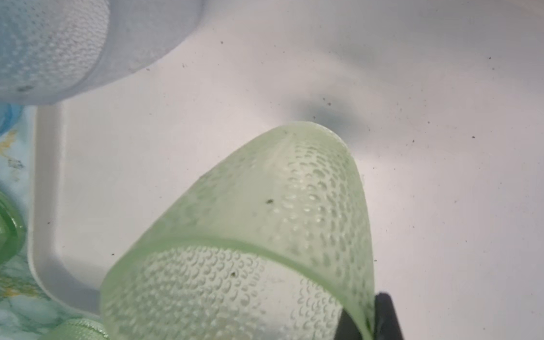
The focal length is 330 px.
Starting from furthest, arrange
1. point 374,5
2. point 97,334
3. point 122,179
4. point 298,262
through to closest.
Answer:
point 97,334 > point 122,179 > point 374,5 > point 298,262

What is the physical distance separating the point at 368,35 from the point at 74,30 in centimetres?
12.0

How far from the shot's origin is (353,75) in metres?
0.171

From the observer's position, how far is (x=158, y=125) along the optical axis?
0.215 metres

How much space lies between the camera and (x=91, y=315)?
301 mm

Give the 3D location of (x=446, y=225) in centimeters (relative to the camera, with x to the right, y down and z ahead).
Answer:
(11.0, 3.4, 19.0)

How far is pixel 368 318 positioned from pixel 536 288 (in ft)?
0.630

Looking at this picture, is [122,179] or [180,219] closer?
[180,219]

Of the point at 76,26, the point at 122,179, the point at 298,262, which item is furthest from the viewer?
the point at 122,179

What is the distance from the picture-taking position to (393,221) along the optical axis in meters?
0.199

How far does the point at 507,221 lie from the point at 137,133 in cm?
23.1

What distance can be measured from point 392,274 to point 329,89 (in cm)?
12.5

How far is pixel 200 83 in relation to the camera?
19.7 cm

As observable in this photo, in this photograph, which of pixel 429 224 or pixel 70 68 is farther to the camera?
pixel 429 224

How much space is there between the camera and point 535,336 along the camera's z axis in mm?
204

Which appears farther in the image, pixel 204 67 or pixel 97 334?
pixel 97 334

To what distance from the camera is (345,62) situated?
169 mm

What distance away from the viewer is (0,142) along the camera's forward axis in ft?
0.830

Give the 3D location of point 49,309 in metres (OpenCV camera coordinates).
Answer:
(-0.153, 0.092, 0.306)

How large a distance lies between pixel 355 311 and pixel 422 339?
0.195 m

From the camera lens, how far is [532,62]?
0.458 feet

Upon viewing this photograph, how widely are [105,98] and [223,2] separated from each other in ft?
0.296

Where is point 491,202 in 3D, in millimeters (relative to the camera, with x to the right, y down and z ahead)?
(133, 21, 176)
